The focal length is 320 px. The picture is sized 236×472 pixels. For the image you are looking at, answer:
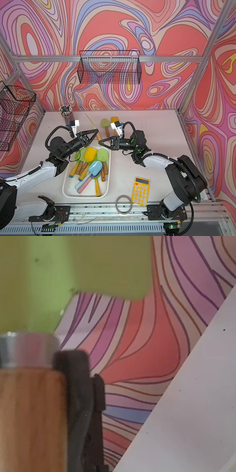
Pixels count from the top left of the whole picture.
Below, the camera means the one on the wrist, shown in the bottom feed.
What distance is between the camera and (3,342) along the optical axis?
78mm

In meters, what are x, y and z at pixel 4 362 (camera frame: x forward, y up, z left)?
(0.077, -0.002, 0.028)

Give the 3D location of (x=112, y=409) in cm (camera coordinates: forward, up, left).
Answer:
(70.7, -11.2, 1.6)

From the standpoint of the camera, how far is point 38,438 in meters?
0.073

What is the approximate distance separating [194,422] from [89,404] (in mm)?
460

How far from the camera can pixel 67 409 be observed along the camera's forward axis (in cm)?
8.3

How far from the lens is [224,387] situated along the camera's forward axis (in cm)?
51.5

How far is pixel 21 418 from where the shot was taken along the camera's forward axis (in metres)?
0.073

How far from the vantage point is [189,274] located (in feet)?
2.246

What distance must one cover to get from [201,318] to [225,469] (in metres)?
0.417

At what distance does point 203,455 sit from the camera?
471mm

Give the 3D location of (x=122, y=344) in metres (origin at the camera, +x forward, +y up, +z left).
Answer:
(0.682, 0.014, -0.003)

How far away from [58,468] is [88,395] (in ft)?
0.071

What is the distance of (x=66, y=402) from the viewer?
84mm

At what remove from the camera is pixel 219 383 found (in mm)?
526
